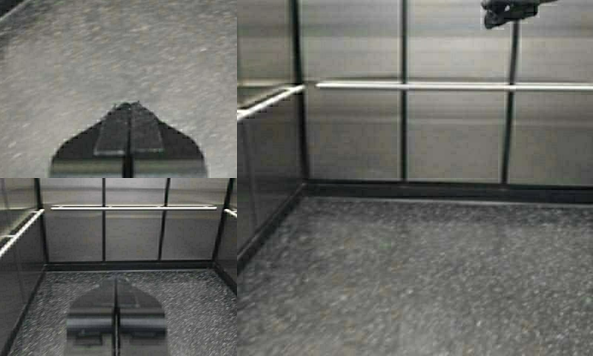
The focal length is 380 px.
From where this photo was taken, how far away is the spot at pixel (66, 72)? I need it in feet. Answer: 4.4
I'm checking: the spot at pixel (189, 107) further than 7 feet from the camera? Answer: No
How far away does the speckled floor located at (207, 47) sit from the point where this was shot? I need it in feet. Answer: 4.7
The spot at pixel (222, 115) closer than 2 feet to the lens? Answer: No
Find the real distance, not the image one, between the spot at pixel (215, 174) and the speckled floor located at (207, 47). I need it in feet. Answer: 1.7
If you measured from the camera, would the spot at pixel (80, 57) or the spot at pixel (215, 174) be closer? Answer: spot at pixel (215, 174)
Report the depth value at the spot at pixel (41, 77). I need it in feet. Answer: 4.4
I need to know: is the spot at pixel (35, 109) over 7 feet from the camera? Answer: No
